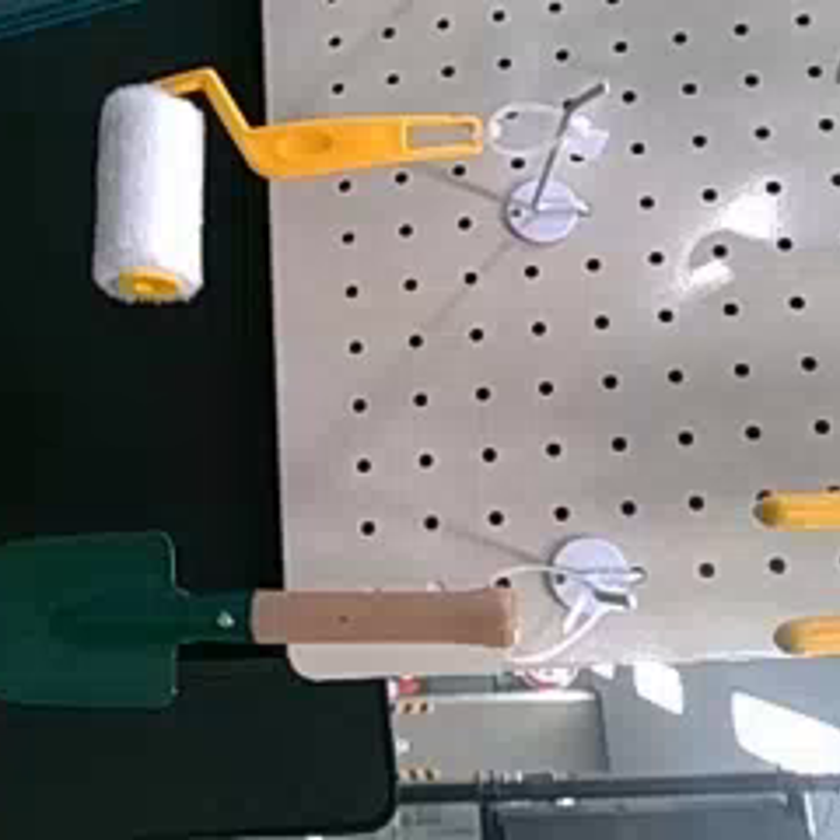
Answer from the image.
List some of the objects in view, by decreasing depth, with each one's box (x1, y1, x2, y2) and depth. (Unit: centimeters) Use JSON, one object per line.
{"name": "white pegboard hook", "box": [490, 80, 609, 245], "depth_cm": 36.4}
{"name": "white pegboard hook", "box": [500, 536, 648, 665], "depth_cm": 32.7}
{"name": "white paint roller", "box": [94, 84, 206, 304], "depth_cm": 30.0}

